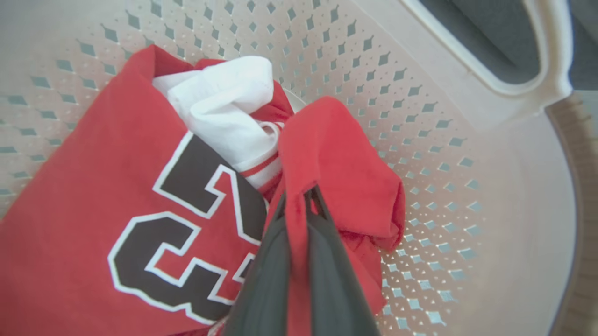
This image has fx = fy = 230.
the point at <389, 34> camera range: 11 centimeters
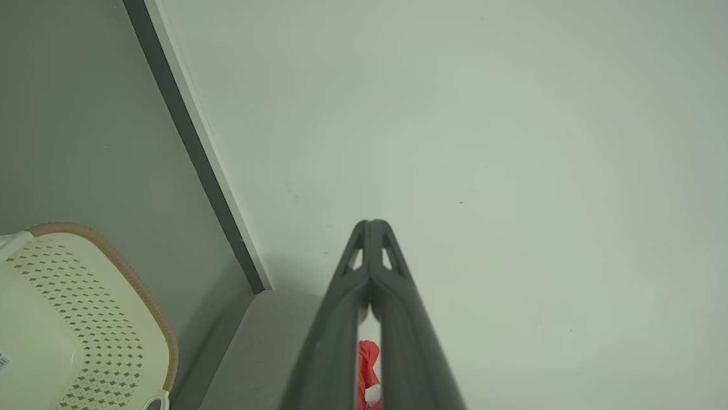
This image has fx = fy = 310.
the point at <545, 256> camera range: 68 centimeters
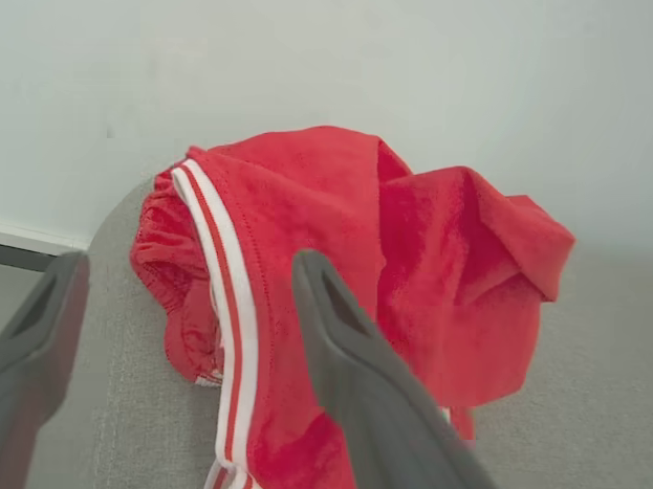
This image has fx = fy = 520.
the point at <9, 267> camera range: 61 centimeters
